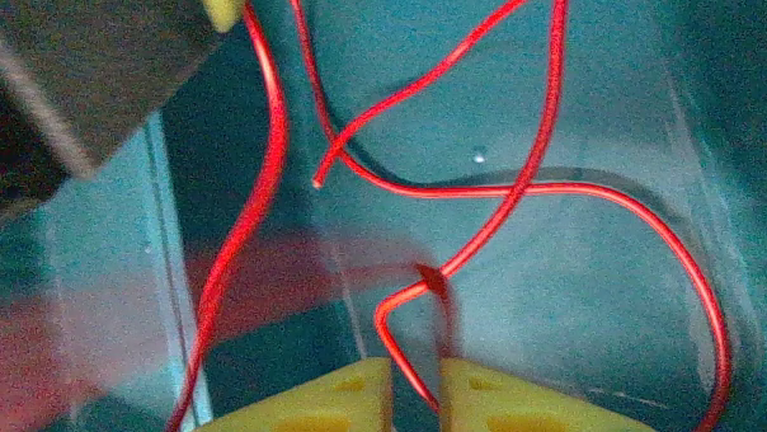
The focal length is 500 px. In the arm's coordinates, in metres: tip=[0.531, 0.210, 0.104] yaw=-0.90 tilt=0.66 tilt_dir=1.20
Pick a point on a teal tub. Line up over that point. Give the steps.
Teal tub: at (687, 104)
Going straight down, the gripper lands at: (503, 322)
Gap right in the image ~ 0.058 m
Gap up in the image ~ 0.067 m
Image right, in the arm's axes = (cos(yaw), sin(yaw)) = (cos(-0.90), sin(-0.90)) = (0.622, -0.783)
Image up, in the arm's axes = (-sin(yaw), cos(yaw)) = (0.783, 0.622)
Move = gap right * image right + gap up * image up = 0.058 * (0.622, -0.783) + 0.067 * (0.783, 0.622) = (0.089, -0.004) m
New position = tip + move = (0.531, 0.210) + (0.089, -0.004) = (0.620, 0.206) m
Length of the move = sqrt(0.089**2 + (-0.004)**2) = 0.089 m
Lined up before the move (within 0.02 m)? 0.089 >= 0.02, so no
